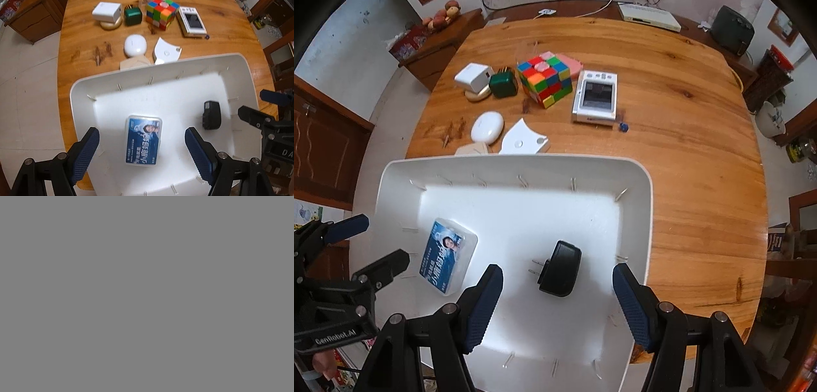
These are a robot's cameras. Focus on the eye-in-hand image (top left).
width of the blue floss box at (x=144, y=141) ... 2 inches
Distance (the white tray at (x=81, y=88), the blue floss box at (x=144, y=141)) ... 5 inches
